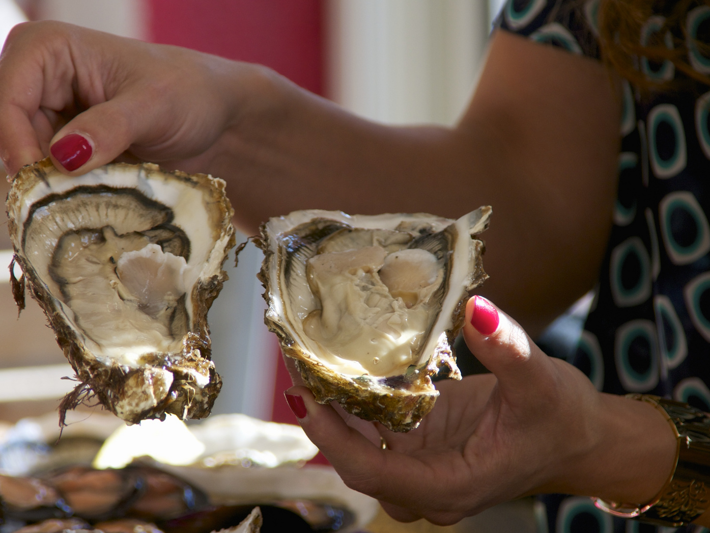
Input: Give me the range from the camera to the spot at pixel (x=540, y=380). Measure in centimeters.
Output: I'd estimate 38.2 cm.
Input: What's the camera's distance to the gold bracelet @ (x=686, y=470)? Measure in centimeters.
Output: Approximately 42.5 cm.
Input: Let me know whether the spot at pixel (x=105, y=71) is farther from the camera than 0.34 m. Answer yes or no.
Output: Yes
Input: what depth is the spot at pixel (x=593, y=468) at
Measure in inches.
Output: Roughly 16.7 in.
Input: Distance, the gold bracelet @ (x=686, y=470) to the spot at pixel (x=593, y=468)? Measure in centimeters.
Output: roughly 3.6 cm
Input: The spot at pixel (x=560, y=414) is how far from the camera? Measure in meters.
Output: 0.397 m or so.
